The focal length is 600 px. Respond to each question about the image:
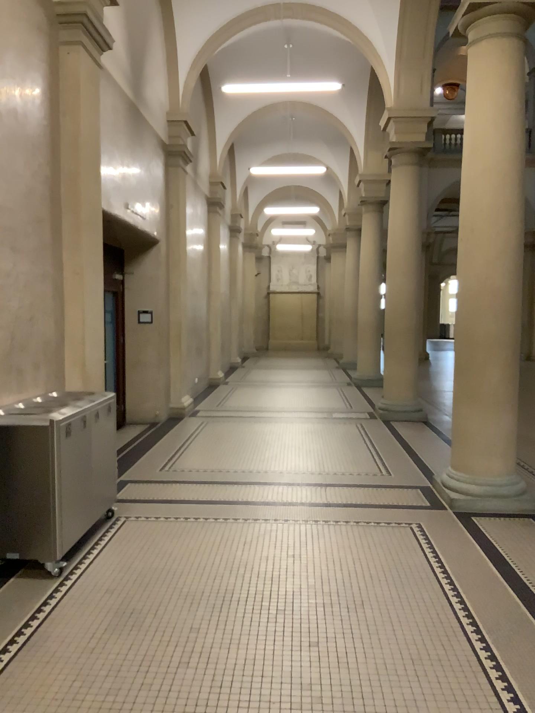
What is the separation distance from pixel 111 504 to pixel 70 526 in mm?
1055

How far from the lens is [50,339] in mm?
4777

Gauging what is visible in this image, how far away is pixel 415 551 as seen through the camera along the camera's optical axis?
4055 mm

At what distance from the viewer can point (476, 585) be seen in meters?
3.59

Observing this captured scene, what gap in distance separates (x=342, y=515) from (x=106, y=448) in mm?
1961

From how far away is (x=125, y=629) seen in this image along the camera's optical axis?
3.09m

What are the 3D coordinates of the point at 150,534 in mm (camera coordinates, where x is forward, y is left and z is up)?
(4336, 841, -1351)

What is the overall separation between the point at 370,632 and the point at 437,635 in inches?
13.2

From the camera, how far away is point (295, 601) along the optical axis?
338 cm

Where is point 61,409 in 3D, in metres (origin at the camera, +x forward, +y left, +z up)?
(3.95, 1.36, -0.40)

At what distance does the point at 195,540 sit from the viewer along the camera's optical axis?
423cm

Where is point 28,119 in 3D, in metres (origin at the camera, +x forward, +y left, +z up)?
(4.38, 1.75, 1.68)

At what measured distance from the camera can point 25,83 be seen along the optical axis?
14.2 feet

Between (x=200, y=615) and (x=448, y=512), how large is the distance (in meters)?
2.41

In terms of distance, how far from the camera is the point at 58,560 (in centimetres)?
376

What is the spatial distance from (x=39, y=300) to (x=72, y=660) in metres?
2.68

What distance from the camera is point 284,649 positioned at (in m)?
2.93
